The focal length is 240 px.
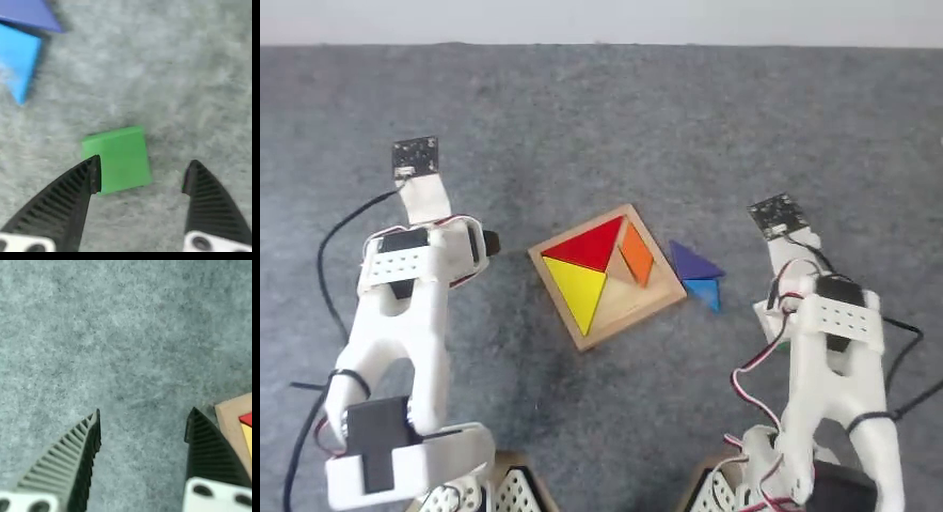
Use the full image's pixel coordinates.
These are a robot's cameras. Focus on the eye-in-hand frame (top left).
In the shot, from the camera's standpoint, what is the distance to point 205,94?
14.5cm

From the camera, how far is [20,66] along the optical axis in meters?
0.118

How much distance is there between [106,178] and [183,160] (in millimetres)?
51

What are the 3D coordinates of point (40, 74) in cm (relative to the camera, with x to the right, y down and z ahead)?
(-4.7, -2.8, 12.8)

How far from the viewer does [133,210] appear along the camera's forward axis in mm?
156

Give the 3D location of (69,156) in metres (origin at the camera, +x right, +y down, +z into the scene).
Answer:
(-0.033, 0.018, 0.141)

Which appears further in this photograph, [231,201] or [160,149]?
[160,149]

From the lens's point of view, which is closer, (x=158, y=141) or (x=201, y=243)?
(x=201, y=243)

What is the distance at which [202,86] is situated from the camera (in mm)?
143

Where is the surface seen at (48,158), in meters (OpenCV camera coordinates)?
(-0.046, 0.019, 0.139)

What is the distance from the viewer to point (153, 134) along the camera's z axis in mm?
145

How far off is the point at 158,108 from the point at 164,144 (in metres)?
0.023

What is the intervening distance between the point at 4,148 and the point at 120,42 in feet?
0.291

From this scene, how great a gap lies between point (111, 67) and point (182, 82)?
43mm

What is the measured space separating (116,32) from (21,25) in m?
0.049

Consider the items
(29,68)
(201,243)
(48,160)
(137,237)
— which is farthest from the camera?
(137,237)

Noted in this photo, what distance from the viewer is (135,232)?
0.160 meters

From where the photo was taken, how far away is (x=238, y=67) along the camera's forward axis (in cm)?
14.4

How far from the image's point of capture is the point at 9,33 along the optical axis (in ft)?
0.370

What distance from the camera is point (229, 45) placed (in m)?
0.140

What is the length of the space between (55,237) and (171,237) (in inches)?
4.43

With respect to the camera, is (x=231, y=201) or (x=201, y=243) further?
(x=231, y=201)

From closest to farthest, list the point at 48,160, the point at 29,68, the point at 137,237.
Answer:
the point at 29,68, the point at 48,160, the point at 137,237
